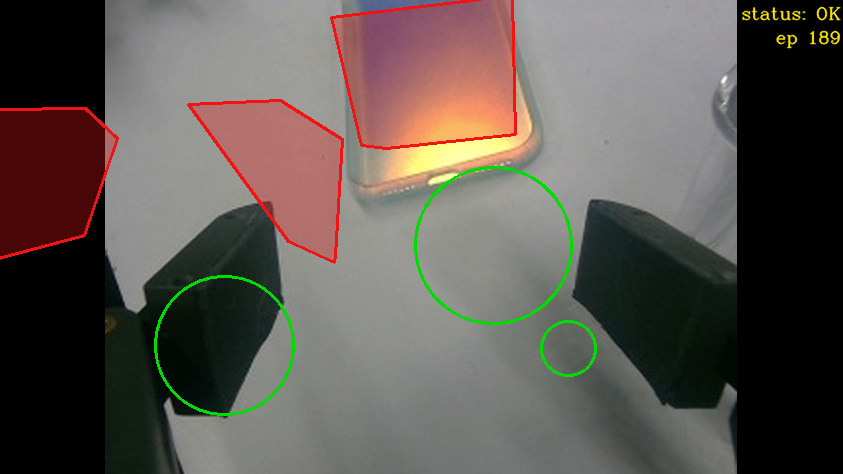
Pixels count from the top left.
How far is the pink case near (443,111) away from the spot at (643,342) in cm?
approx 12.0 cm
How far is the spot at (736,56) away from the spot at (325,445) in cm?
Around 18.6 cm, point to point.
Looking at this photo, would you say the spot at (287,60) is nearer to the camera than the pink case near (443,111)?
no
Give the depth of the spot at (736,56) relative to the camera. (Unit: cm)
It's about 14.6 cm away.
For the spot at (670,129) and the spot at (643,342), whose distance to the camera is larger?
The spot at (670,129), I'd say.
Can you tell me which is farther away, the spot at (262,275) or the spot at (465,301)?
The spot at (465,301) is deeper.
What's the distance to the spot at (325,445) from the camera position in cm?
Somewhere near 13.7 cm.
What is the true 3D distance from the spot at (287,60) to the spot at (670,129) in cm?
Approximately 18.0 cm.
